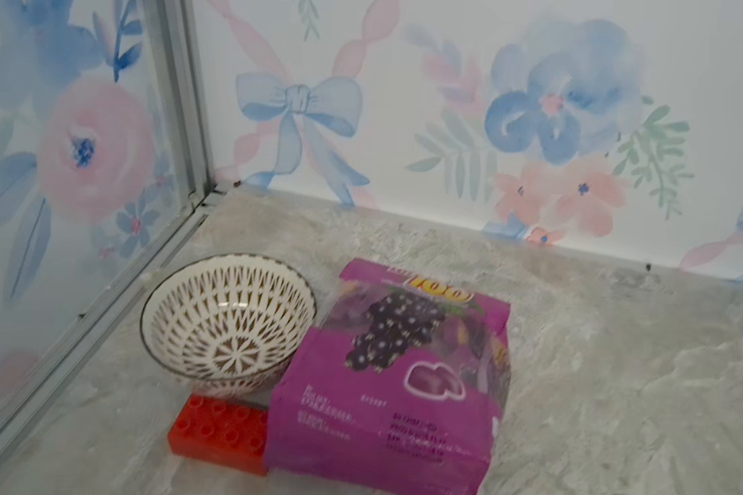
<question>Determine whether the purple snack packet is wider than 0.26 m.</question>
<answer>no</answer>
<question>Do you think the white lattice basket or the red toy brick is closer to the camera?</question>
<answer>red toy brick</answer>
<question>Kindly provide the distance between the purple snack packet located at column 389, row 402 and the red toy brick located at column 216, row 434. Use m.</question>
<answer>0.115</answer>
